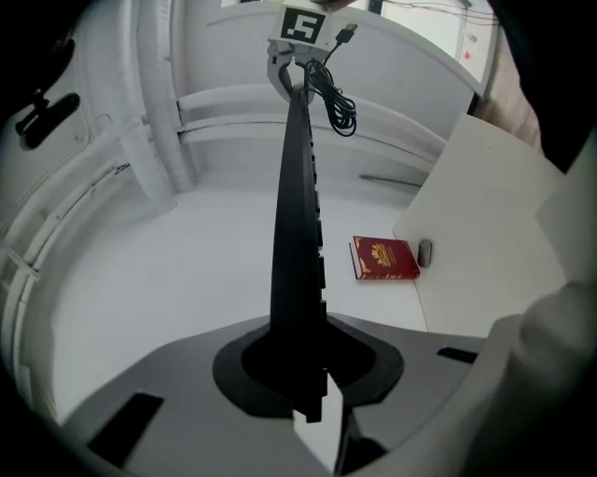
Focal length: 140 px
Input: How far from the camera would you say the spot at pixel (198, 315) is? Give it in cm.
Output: ~36.4 centimeters
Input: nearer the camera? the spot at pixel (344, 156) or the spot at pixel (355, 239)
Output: the spot at pixel (355, 239)
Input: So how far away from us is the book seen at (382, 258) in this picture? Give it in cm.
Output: ~50.0 centimeters
